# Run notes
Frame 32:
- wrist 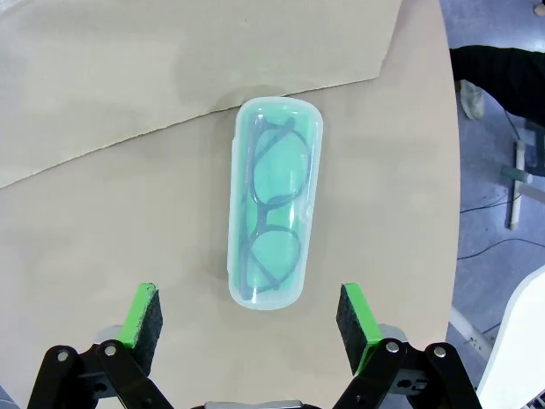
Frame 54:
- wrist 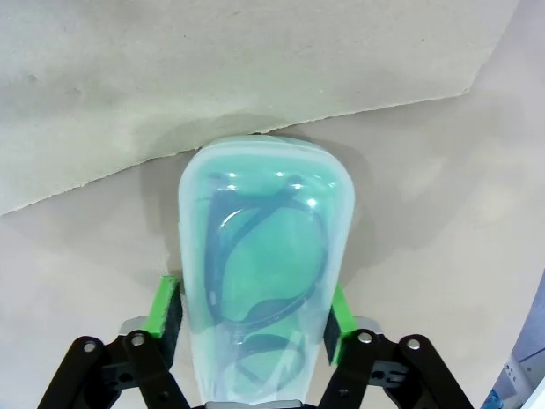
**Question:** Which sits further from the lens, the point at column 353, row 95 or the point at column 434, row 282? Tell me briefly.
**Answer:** the point at column 434, row 282

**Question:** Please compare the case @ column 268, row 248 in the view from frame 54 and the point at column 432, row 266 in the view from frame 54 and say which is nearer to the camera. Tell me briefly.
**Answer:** The nearer one is the case @ column 268, row 248 in the view from frame 54.

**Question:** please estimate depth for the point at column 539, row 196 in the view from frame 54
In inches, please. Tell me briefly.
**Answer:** It's about 5.2 inches away.

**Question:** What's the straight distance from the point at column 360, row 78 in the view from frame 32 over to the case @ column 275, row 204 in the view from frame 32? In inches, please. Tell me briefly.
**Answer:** 4.6 inches or so.

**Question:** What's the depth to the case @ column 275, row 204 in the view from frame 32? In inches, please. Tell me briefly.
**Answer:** Estimated at 8.8 inches.

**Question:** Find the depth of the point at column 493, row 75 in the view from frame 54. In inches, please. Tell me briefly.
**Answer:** I'd say 4.2 inches.

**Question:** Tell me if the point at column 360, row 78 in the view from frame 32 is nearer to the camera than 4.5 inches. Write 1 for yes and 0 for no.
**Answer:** 0

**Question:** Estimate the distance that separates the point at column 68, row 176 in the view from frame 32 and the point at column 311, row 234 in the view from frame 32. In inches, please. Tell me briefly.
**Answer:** 8.1 inches

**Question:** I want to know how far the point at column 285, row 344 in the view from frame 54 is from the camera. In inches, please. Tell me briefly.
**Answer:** I'd estimate 4.8 inches.

